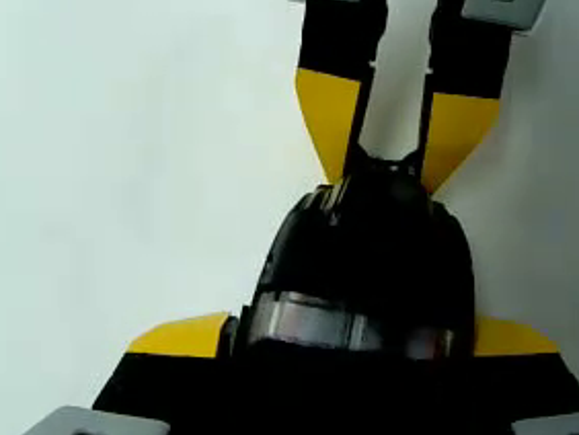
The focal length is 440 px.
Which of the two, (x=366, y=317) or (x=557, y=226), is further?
(x=557, y=226)

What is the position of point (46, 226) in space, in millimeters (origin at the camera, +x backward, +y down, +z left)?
(-185, 10, 116)

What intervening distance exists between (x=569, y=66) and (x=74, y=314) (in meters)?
0.255

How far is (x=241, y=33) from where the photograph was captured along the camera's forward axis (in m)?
0.194

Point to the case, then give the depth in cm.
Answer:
(352,319), 8.0 cm

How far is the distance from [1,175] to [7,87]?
5.5cm

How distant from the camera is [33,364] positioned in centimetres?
17.5

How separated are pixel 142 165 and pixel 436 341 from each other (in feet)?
0.487

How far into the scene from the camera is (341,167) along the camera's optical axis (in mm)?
151

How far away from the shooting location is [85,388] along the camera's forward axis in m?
0.170

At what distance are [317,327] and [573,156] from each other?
0.148 m

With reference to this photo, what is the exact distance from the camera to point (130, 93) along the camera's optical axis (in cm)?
19.4

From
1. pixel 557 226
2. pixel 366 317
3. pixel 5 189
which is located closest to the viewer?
pixel 366 317

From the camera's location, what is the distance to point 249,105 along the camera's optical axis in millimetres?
186

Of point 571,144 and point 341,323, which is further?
point 571,144

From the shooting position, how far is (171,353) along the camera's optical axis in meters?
0.095

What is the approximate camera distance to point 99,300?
175 millimetres

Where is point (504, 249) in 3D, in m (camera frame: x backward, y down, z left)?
(-0.159, 0.016, -0.084)
